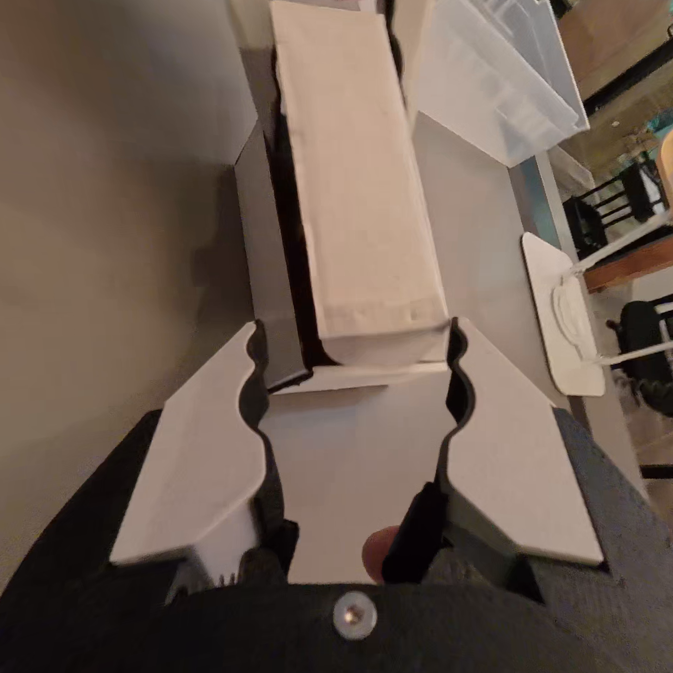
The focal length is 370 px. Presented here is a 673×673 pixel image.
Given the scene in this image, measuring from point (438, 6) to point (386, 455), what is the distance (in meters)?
0.366

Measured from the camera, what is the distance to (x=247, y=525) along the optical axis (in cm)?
6.7

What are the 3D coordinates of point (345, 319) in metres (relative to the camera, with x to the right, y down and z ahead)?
(0.004, -0.006, 0.133)

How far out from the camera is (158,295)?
20.4 cm

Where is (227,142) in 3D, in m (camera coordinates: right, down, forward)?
(-0.071, -0.128, 0.261)

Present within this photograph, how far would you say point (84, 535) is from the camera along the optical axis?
0.208 feet

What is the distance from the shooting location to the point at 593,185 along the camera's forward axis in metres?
3.780

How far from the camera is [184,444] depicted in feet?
0.263

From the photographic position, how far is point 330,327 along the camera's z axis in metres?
0.132

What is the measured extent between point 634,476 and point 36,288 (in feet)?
2.271

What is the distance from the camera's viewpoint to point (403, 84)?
19.8cm

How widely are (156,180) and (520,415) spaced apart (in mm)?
227

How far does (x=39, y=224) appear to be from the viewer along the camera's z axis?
183mm

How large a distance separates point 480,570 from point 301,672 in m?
0.038

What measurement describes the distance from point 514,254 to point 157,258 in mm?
423

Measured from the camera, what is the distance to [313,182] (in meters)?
0.147

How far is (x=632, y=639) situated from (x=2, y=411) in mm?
204

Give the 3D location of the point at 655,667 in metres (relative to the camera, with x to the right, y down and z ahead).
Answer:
(0.041, 0.043, 0.043)
